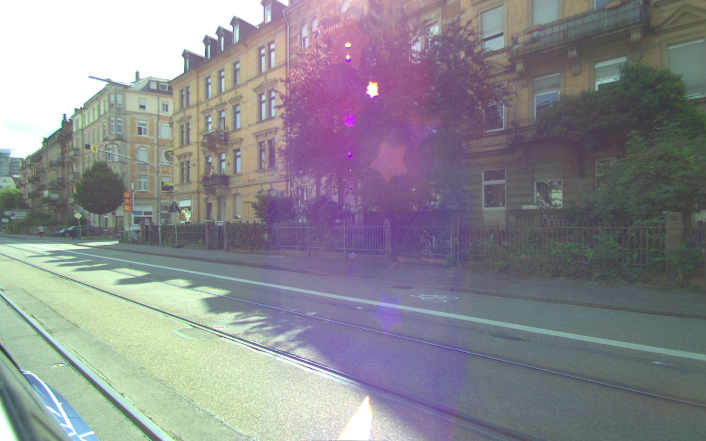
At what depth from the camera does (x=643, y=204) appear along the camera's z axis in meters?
9.61

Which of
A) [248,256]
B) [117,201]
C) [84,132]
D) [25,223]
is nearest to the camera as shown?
[248,256]

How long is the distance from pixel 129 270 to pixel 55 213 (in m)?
76.7

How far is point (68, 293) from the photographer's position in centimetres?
812

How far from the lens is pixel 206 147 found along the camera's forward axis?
3156cm

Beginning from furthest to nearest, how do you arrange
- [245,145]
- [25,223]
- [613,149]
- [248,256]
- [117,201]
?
[25,223], [117,201], [245,145], [248,256], [613,149]

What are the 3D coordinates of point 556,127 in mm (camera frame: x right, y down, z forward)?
(7513, -3195, 13186)

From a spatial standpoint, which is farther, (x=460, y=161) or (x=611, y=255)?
(x=460, y=161)

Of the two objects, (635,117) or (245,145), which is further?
(245,145)

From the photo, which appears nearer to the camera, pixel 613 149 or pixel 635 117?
pixel 635 117

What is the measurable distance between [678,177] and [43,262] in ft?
73.6

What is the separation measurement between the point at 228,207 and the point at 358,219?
52.5 ft

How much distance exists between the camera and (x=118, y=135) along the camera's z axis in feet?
163

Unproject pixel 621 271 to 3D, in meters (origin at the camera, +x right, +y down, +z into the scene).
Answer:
(6.37, 1.19, 8.53)

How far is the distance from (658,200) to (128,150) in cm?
5665

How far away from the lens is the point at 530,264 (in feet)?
32.2

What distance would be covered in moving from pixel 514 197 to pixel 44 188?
9392 cm

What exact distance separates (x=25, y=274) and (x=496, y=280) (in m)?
13.8

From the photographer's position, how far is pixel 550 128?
13.3 metres

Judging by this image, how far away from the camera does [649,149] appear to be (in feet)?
34.5

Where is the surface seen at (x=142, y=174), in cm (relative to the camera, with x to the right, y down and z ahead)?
(-2871, -616, 5124)

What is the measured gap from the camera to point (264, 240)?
58.4 ft

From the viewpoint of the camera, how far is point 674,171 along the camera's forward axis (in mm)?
9603
